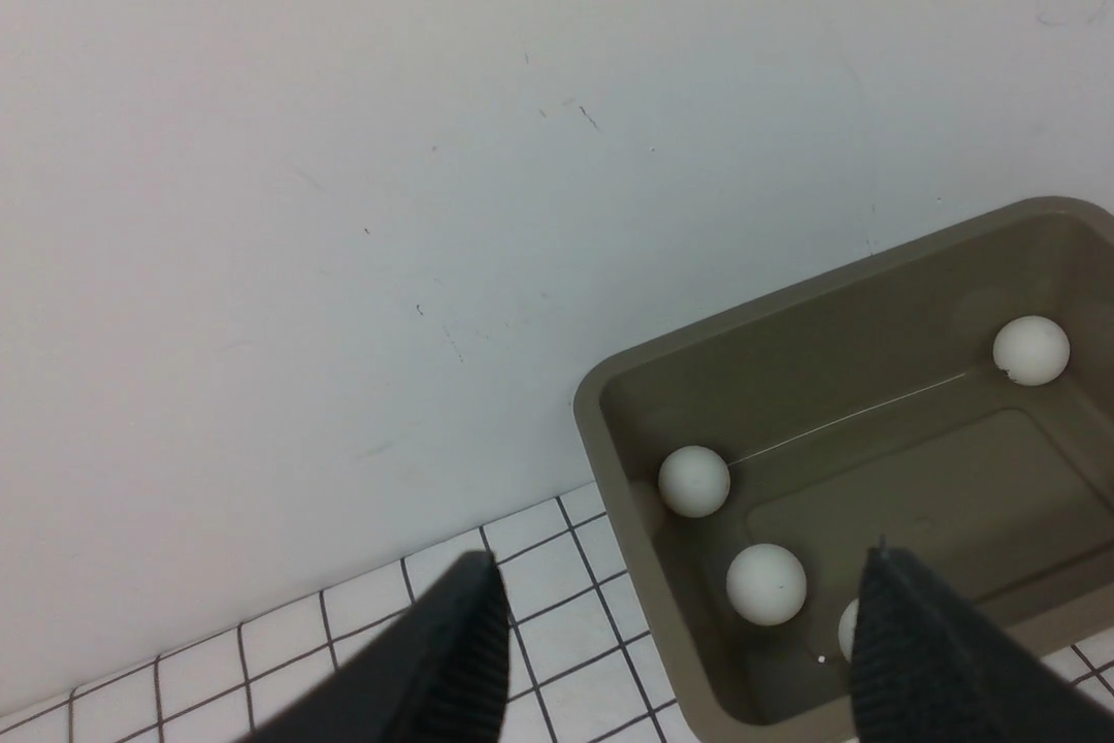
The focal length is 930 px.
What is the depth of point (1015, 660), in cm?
8.7
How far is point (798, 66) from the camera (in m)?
0.406
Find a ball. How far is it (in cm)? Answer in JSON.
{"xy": [763, 579], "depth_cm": 44.1}
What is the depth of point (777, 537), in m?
0.497
